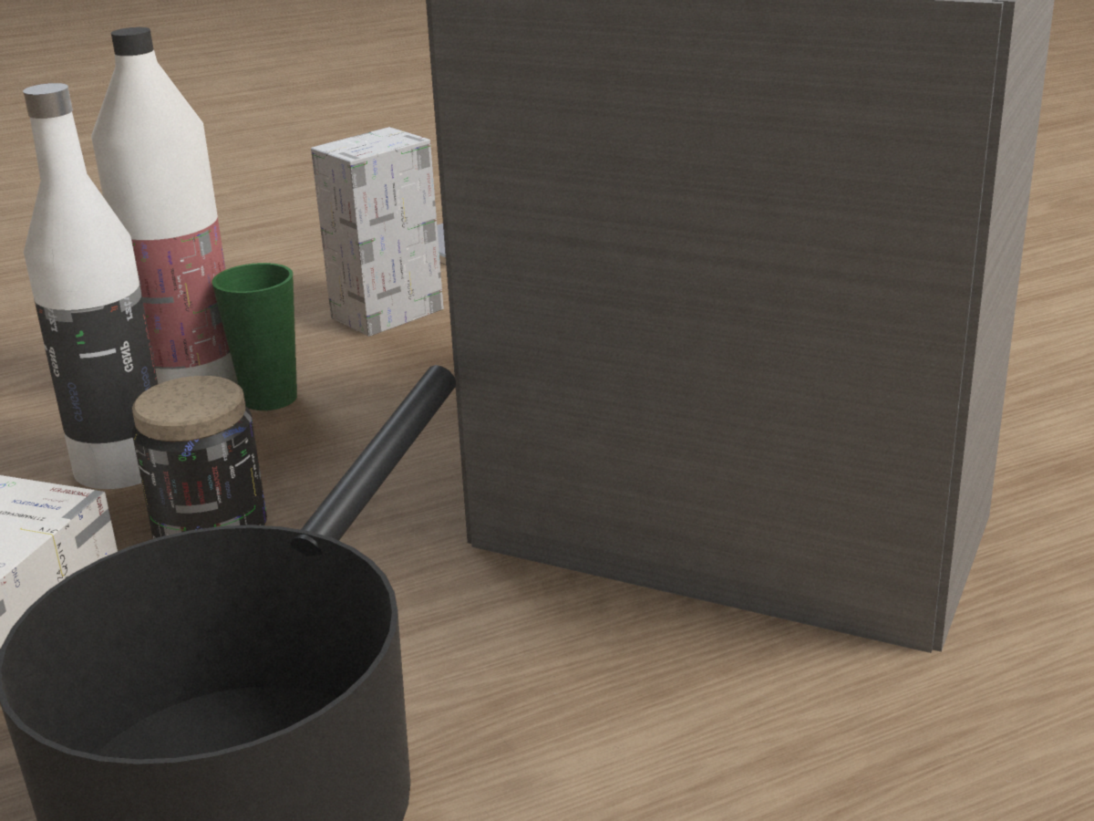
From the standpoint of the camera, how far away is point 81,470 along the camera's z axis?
3.507 feet

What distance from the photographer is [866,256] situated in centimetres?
75.7

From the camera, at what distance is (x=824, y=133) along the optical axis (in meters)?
0.738

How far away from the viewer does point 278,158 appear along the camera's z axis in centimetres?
183.9

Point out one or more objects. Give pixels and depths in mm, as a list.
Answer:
- bottle [86,301]: 1000 mm
- pot [223,670]: 831 mm

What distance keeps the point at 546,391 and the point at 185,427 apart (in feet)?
0.807

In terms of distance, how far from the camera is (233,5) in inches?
110.22

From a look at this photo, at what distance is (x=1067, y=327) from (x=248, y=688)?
819 mm

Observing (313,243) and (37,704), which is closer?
(37,704)

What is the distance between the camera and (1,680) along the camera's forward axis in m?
0.674

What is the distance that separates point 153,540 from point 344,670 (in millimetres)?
134

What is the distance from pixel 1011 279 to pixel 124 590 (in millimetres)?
564

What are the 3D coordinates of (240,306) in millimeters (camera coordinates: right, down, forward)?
(-249, -85, 1125)

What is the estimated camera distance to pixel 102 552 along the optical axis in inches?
37.62

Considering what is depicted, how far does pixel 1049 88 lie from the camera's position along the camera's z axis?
199.8cm

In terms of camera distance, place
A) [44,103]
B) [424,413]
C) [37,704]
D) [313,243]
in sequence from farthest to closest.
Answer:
1. [313,243]
2. [44,103]
3. [424,413]
4. [37,704]

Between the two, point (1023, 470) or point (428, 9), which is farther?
point (1023, 470)

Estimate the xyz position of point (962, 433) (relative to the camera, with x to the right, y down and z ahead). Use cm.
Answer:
(23.4, 1.3, 78.2)
